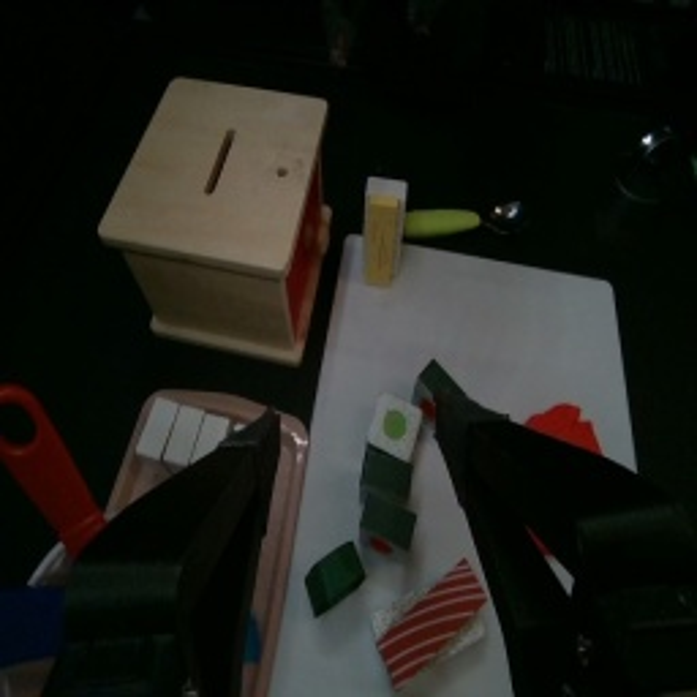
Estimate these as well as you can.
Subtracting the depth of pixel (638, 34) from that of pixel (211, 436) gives -23.0 centimetres.
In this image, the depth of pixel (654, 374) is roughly 37.0 centimetres.
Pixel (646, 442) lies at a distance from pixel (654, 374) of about 5.3 centimetres.
